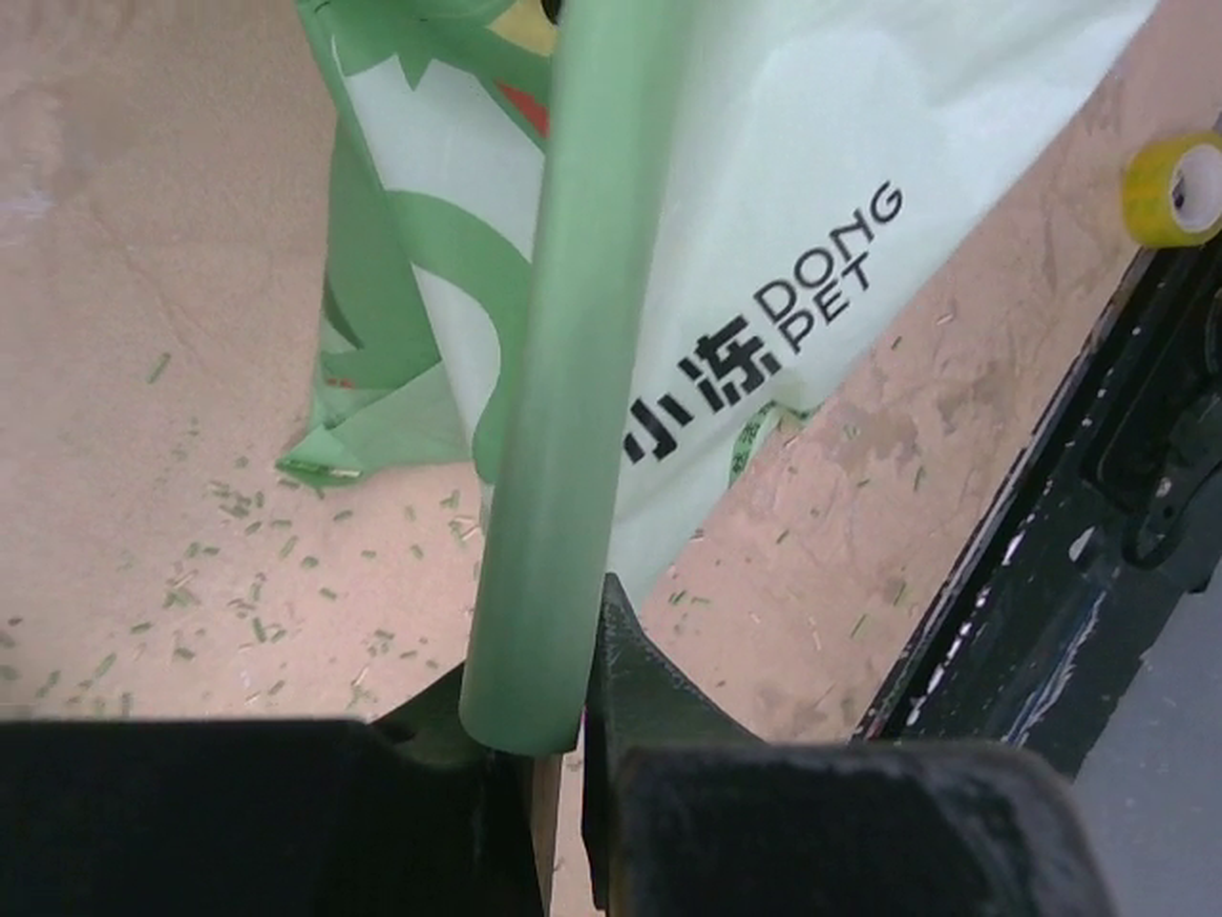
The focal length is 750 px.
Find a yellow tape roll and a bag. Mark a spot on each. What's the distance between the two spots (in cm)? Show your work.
Yellow tape roll: pixel (1173, 180), depth: about 31.4 cm
Bag: pixel (854, 132), depth: about 12.1 cm
Offset across the image: about 20.9 cm
Depth offset = 31.4 - 12.1 = 19.3 cm
Distance = sqrt(offset across the image^2 + depth offset^2) = sqrt(20.9^2 + 19.3^2) = 28.4 cm
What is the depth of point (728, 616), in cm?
30.0
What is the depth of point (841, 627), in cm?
31.9
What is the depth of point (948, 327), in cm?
30.8
